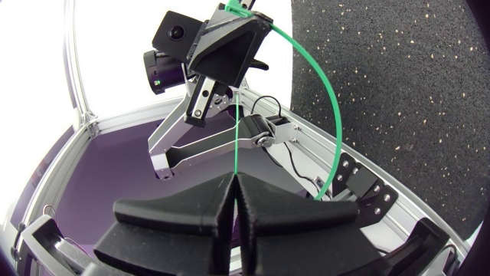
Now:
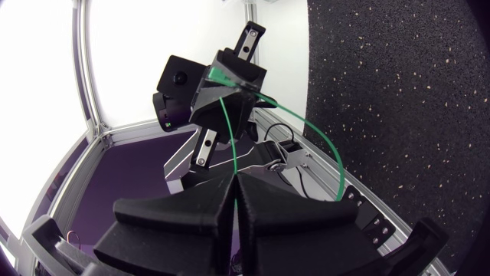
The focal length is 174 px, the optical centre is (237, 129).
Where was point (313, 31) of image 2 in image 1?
[295, 5]
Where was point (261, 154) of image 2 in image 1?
[248, 127]
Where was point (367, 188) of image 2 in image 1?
[361, 156]
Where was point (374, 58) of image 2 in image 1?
[355, 22]
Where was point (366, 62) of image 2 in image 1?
[348, 27]
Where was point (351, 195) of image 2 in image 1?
[345, 163]
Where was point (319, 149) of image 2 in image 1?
[308, 121]
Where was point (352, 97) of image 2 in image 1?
[337, 62]
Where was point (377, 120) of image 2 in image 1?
[365, 81]
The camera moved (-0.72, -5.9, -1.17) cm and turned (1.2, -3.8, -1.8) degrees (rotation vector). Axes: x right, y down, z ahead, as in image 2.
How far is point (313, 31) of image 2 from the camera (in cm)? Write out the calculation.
Same point in image 1: (295, 5)
Lens distortion: too large to triangulate
Depth by eye ≈ 35.2 cm
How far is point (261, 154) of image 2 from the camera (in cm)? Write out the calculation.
Same point in image 1: (248, 127)
Lens distortion: small
Without the rotation = (248, 127) rotated by (-1.2, 3.8, 1.8) degrees = (260, 131)
Parallax in y = 131 − 154 = -23 px
Pixels from centre = 131 − 129 = 2 px
Depth = (focal length × move down − pixels from centre × move ahead) ÷ parallax = (174 × (-5.9) − 2 × (-1.17)) ÷ (-23) = (-1026.6 − (-2.34)) ÷ (-23) = -1024.26 ÷ (-23) = 44.5 cm
